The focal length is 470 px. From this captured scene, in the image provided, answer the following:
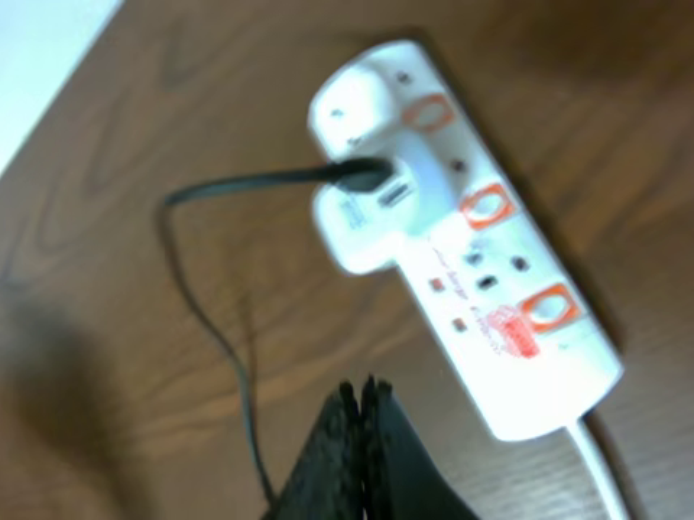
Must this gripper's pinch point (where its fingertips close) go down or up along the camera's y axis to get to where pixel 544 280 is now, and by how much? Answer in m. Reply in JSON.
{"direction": "up", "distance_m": 0.025}

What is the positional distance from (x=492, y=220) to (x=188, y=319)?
24.8 cm

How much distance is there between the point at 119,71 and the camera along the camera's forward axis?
39.2 centimetres

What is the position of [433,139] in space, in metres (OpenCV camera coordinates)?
(0.042, -0.059, 0.230)

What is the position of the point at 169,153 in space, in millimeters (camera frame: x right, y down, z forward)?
(-138, -83, 365)

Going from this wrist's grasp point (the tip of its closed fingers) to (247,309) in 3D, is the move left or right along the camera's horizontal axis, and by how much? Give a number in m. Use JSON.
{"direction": "left", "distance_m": 0.069}

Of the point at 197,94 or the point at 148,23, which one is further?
the point at 148,23

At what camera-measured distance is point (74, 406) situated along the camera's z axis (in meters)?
0.45

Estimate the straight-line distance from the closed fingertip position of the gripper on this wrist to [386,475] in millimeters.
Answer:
34

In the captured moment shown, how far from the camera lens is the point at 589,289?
221 millimetres

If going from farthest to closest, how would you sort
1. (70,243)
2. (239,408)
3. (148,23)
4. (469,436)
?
1. (70,243)
2. (148,23)
3. (239,408)
4. (469,436)

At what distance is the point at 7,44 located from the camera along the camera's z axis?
0.38 m

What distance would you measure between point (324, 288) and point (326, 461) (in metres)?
0.23

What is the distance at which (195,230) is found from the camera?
35.5 centimetres

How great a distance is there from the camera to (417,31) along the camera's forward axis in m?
0.26

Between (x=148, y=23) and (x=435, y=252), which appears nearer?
(x=435, y=252)

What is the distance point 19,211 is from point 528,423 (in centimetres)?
52.0

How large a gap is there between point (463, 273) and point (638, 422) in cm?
10.4

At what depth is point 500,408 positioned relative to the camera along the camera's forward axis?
0.22 meters

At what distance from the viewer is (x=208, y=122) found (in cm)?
34.3

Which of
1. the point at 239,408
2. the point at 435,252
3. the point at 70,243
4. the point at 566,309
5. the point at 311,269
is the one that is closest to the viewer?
the point at 566,309

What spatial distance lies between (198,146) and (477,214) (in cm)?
22.4

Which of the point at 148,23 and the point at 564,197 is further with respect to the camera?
the point at 148,23

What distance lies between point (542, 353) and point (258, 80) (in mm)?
247

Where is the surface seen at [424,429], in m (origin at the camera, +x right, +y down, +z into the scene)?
(0.044, 0.097, 0.269)

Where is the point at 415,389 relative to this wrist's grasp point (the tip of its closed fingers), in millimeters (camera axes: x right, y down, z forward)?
(40, 40, 175)

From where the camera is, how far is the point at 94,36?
405 mm
